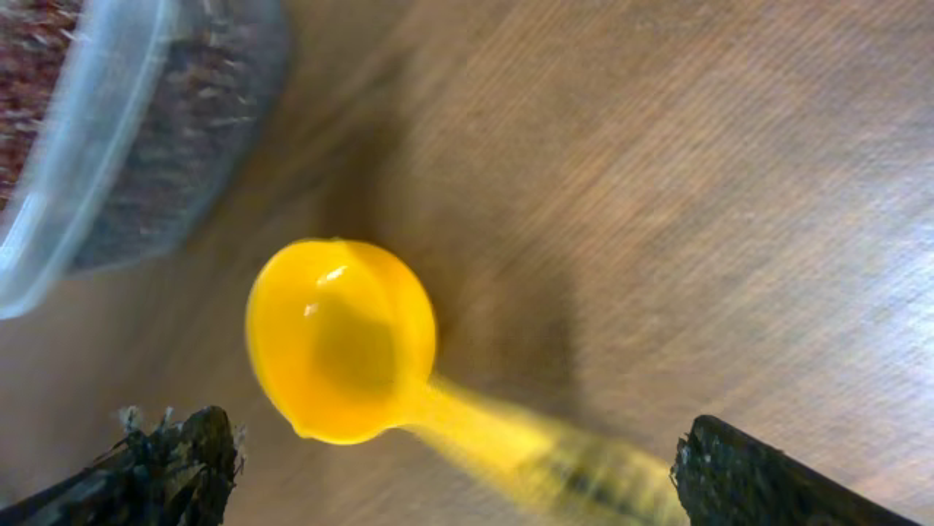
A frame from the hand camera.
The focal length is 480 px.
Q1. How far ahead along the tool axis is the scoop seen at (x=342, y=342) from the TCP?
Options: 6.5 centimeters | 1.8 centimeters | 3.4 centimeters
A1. 6.5 centimeters

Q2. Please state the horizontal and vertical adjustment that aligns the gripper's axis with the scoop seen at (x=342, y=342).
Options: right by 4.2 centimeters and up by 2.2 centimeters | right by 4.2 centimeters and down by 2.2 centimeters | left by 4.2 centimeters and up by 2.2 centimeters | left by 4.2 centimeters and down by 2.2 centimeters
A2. left by 4.2 centimeters and down by 2.2 centimeters

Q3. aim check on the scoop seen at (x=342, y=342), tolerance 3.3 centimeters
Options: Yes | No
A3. No

